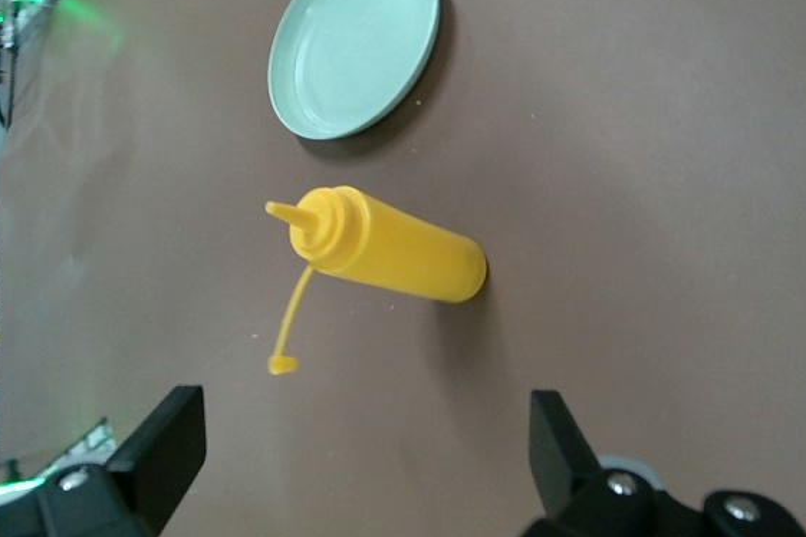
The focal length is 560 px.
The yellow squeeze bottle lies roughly 12.1 cm from the fingertips.
